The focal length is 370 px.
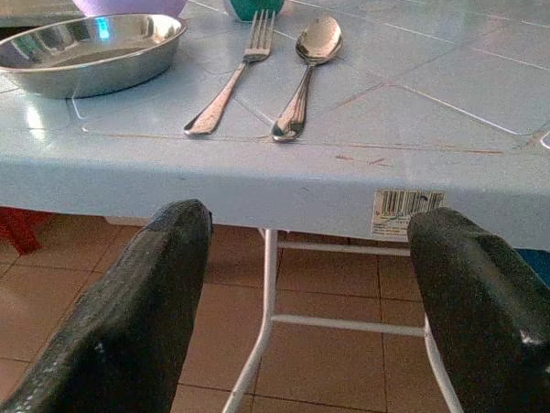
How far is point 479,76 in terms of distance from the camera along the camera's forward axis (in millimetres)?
271

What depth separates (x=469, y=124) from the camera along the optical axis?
22.0cm

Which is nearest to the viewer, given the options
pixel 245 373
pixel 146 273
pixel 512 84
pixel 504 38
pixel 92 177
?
pixel 146 273

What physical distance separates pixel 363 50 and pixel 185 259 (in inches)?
11.98

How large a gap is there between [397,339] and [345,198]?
2.566 feet

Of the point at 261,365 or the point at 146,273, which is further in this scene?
the point at 261,365

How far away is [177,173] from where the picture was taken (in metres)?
0.202

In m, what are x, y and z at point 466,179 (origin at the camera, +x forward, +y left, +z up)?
(0.180, -0.094, 0.013)

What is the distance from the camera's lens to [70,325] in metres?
0.058

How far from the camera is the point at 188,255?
8.3 centimetres

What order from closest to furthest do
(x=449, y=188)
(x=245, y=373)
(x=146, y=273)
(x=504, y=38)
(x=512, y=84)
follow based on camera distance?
(x=146, y=273) < (x=449, y=188) < (x=512, y=84) < (x=504, y=38) < (x=245, y=373)

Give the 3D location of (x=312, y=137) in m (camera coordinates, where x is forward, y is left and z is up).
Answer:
(0.217, -0.022, 0.040)

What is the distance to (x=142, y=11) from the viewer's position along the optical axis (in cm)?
38.7

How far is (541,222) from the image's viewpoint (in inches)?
7.00

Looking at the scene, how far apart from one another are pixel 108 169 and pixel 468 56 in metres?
0.293

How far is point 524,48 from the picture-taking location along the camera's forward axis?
0.312 metres

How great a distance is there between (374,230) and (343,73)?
0.146m

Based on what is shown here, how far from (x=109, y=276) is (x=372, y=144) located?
17.2 centimetres

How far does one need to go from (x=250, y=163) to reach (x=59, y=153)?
0.115m

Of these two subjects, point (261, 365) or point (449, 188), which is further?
point (261, 365)

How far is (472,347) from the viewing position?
0.070 meters

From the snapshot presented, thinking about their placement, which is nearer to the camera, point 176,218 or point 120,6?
point 176,218

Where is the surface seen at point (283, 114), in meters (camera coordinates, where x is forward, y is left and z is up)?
(0.236, -0.005, 0.059)
